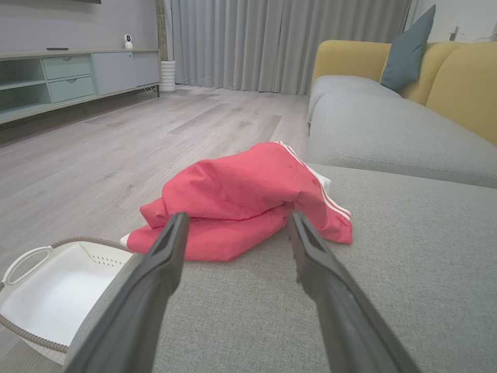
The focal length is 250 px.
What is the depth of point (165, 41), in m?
3.14
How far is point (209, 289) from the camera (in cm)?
25.0
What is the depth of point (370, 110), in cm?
102.3
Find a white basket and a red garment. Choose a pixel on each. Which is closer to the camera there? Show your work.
White basket: pixel (41, 303), depth ≈ 53.2 cm
Red garment: pixel (237, 191), depth ≈ 27.8 cm
Depths: 27.8 < 53.2
Answer: red garment
